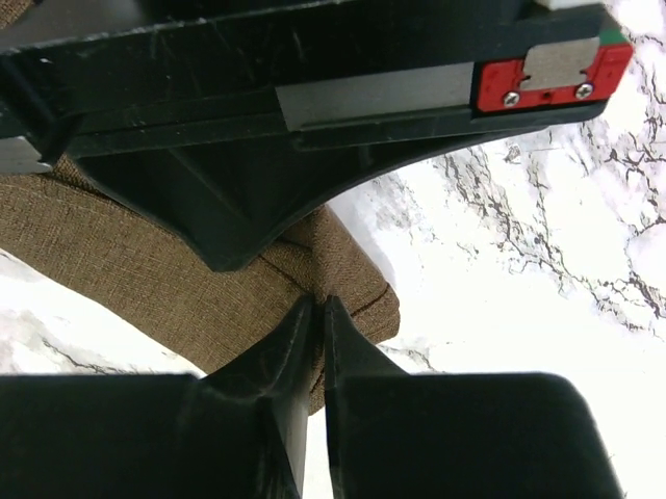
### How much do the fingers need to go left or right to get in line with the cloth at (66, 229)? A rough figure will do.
left 88mm

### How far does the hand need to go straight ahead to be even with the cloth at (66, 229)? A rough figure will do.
17mm

